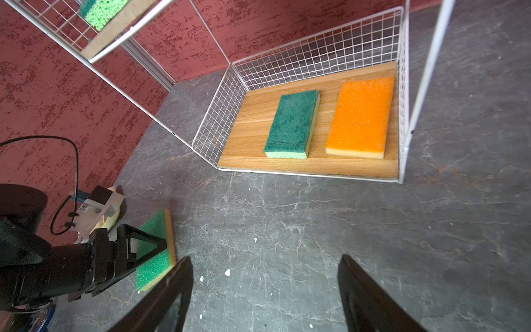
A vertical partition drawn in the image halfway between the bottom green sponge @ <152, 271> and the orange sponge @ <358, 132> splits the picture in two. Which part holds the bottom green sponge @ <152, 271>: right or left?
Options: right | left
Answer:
left
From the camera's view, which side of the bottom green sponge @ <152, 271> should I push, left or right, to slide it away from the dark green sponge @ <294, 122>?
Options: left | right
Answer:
right
